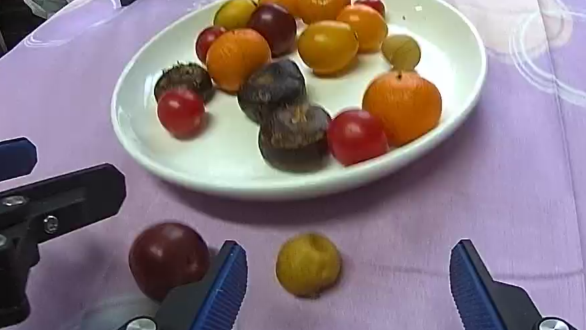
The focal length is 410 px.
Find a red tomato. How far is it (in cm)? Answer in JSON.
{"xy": [356, 136], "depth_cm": 19.5}
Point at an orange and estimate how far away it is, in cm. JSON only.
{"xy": [238, 51], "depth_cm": 26.2}
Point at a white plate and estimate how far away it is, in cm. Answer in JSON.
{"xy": [223, 160], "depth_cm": 23.1}
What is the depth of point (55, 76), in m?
0.34
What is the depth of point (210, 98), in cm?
27.8
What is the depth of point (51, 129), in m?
0.28
